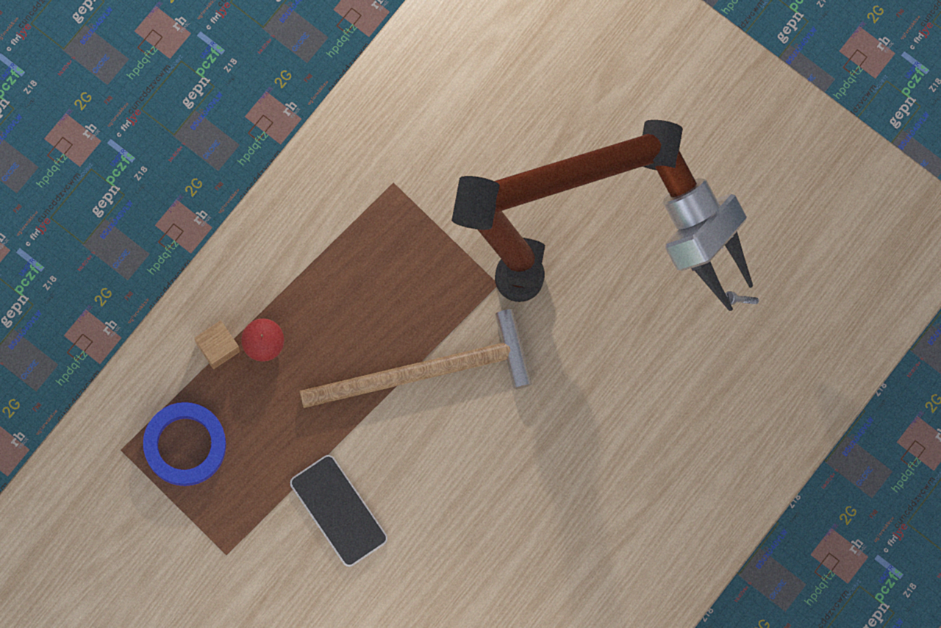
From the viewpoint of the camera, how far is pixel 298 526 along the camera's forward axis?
4582mm

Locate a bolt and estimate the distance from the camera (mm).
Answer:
(740, 298), 4511 mm

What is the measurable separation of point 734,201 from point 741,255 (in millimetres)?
79

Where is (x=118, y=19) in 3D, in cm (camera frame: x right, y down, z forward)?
(-57.8, -48.4, 539.6)

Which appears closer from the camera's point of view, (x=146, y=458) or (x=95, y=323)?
(x=146, y=458)

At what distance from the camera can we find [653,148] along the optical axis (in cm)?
442.7

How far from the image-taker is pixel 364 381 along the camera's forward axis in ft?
15.079

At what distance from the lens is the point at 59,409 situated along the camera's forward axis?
527.0 centimetres

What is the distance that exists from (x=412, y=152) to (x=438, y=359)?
30.8 centimetres

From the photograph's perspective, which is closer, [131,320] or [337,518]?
[337,518]

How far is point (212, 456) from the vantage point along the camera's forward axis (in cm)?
457.1

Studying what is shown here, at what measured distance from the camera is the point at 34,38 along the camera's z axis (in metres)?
5.385

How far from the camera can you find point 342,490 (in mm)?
4583

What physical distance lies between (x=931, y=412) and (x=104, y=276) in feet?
4.445

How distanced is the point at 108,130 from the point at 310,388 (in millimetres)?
937

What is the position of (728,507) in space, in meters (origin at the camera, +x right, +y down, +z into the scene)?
(0.361, 0.272, 4.605)

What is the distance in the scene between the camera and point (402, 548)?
15.027ft
